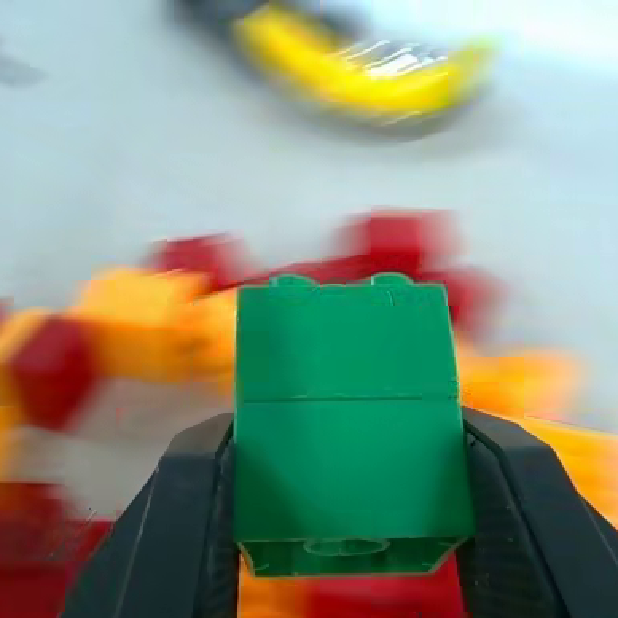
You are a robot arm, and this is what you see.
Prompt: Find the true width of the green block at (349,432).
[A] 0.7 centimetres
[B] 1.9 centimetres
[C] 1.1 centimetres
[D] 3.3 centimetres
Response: [D] 3.3 centimetres

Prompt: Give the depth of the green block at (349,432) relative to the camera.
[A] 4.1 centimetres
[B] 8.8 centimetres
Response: [B] 8.8 centimetres

